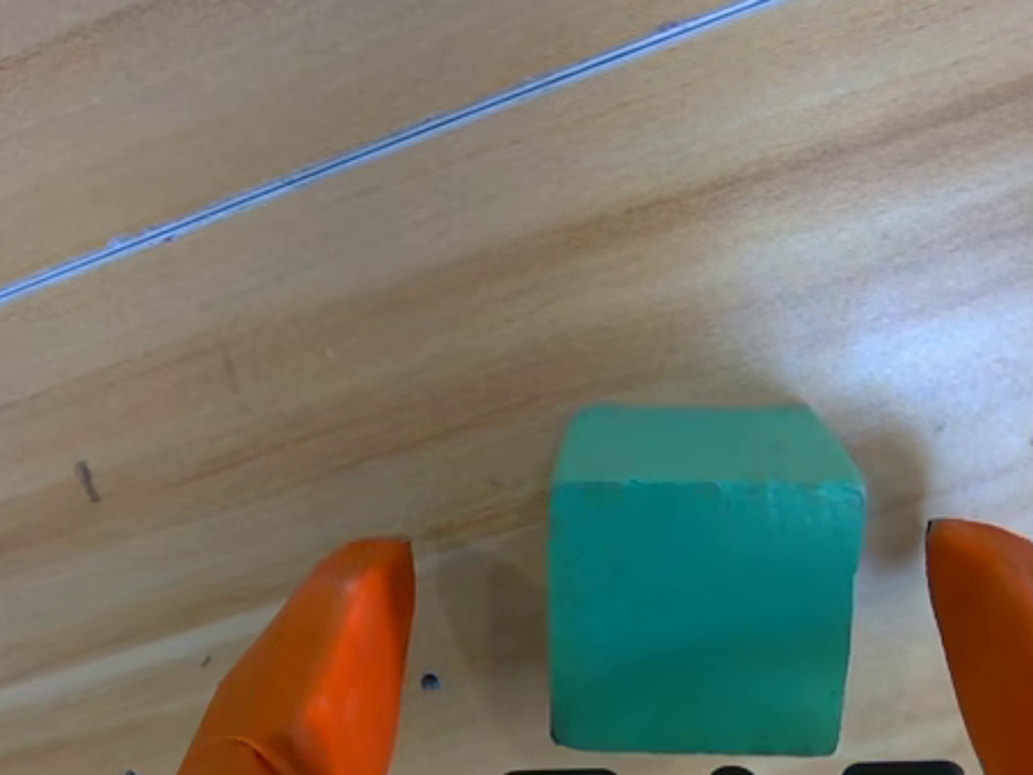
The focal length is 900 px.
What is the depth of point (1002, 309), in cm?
14.3
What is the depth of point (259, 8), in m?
0.131
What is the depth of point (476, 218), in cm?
14.1
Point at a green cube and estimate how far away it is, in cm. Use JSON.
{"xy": [705, 572], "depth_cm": 11.7}
